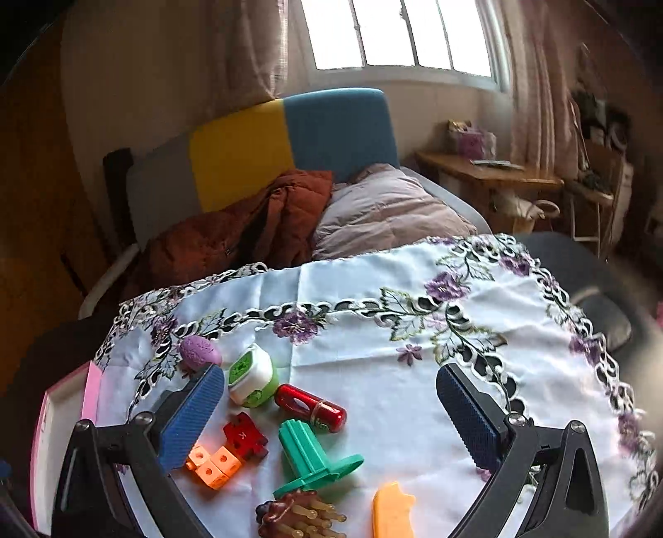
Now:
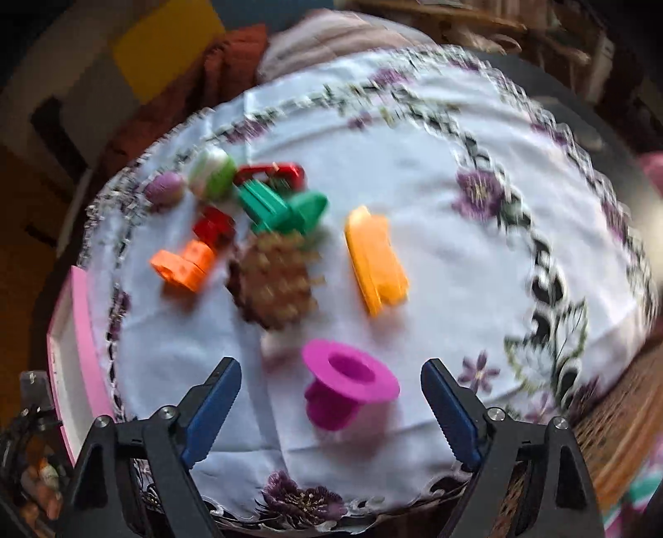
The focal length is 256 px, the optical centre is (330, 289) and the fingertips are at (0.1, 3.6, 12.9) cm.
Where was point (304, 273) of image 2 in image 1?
[329, 530]
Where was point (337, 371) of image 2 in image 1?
out of view
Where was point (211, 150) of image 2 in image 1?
[255, 352]
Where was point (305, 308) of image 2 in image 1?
out of view
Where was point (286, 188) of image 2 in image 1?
[324, 429]
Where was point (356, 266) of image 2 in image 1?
[376, 531]
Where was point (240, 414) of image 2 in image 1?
out of view
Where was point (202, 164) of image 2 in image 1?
[244, 368]
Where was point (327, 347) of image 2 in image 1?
out of view
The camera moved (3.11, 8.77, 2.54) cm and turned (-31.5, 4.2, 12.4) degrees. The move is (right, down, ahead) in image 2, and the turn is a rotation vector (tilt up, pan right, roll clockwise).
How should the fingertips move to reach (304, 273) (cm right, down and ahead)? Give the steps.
Same point in image 1: (329, 530)
Lens distortion: too large to triangulate
Depth by eye: about 15.8 cm
Right of the camera = (x - centre x) * depth / focal length = (304 - 330) * 15.8 / 256 = -1.6 cm
Down from the camera = (y - centre y) * depth / focal length = (273 - 289) * 15.8 / 256 = -1.0 cm
Offset = (right, down, depth) - fingertips = (-1.6, -1.0, 15.8) - (0.1, 3.6, 12.9) = (-1.7, -4.6, 2.9) cm
Is that point where the fingertips would close? no
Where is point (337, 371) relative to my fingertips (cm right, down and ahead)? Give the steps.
Same point in image 1: out of view, so can't triangulate
Depth by eye: about 12.5 cm
Right of the camera: about 0.4 cm
Down from the camera: about 4.2 cm
Offset = (right, down, depth) - fingertips = (0.4, 4.2, 12.5) - (0.1, 3.6, 12.9) = (0.3, 0.6, -0.4) cm
Is that point where the fingertips would close? yes
